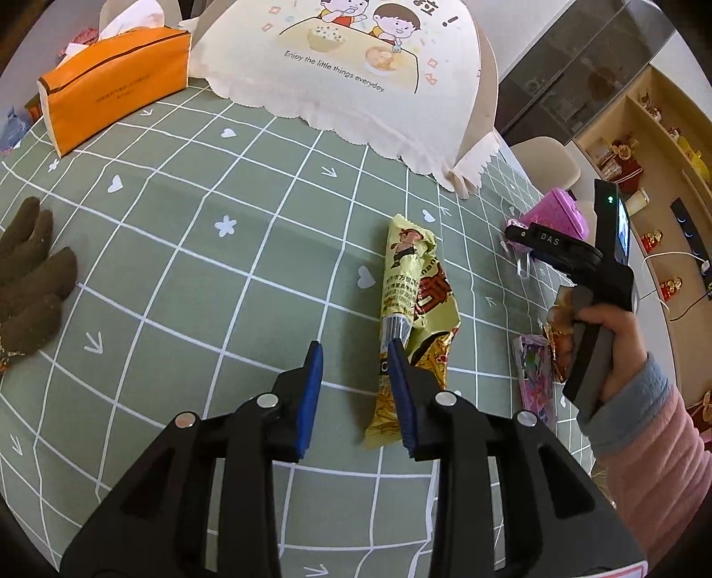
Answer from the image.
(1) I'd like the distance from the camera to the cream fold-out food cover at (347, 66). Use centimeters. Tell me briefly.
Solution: The camera is separated from the cream fold-out food cover at (347, 66) by 22.5 cm.
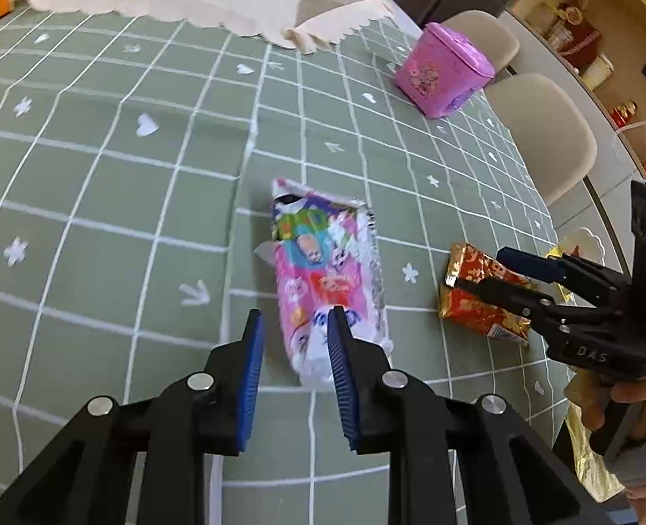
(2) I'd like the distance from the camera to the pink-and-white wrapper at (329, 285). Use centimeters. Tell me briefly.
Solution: The camera is separated from the pink-and-white wrapper at (329, 285) by 16.7 cm.
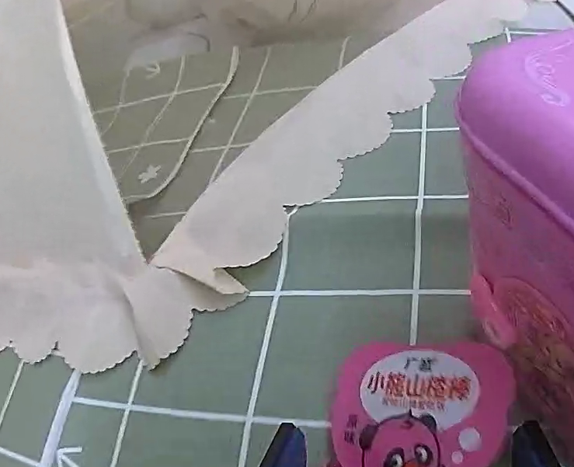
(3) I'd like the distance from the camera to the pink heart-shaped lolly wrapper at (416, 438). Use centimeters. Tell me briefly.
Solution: The camera is separated from the pink heart-shaped lolly wrapper at (416, 438) by 9.0 cm.
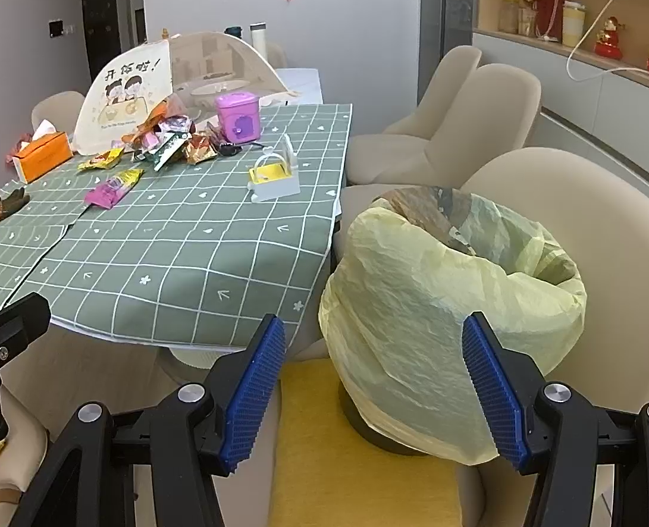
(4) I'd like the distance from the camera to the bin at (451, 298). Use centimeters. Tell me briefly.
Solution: The camera is separated from the bin at (451, 298) by 24.8 cm.
